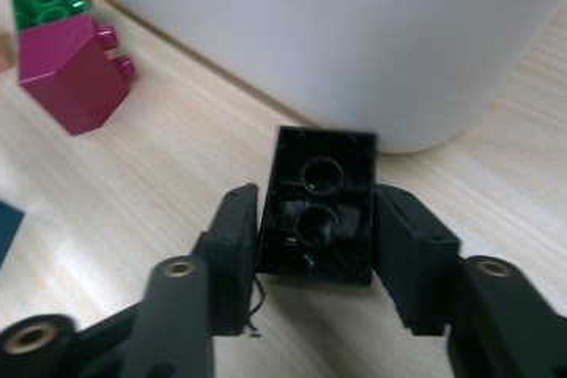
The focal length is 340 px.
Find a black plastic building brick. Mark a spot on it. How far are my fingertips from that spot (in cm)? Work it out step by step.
Where the fingertips would meet: pixel (313, 208), depth ≈ 11.2 cm
Black plastic building brick: pixel (315, 232), depth ≈ 9.2 cm
Ahead = object depth - fingertip depth = 9.2 - 11.2 = -2.0 cm
Right of the fingertips ≈ -0.1 cm
Down from the fingertips ≈ 0.5 cm
Distance = sqrt(ahead^2 + right^2 + down^2) = sqrt((-2.0)^2 + (-0.1)^2 + 0.5^2) = 2.1 cm
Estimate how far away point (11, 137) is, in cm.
15.1
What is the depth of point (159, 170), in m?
0.138
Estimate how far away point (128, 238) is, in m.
0.125
